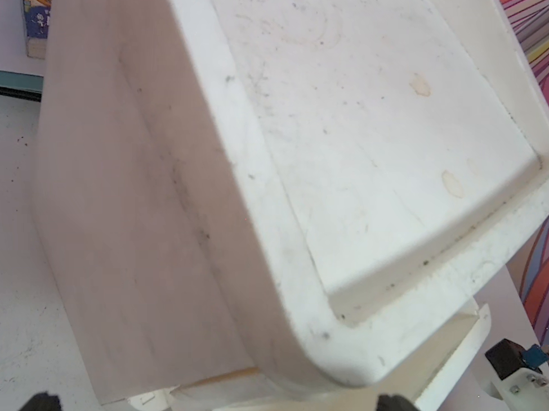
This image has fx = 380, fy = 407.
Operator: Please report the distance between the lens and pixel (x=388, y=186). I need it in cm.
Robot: 16.1
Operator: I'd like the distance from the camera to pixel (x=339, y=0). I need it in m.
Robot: 0.209
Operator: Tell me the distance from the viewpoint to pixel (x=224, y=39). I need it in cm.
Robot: 10.4
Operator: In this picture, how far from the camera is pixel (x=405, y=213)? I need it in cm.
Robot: 16.0
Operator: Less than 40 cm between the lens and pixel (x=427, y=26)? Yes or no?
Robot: Yes.
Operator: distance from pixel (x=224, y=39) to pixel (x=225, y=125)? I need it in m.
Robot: 0.025
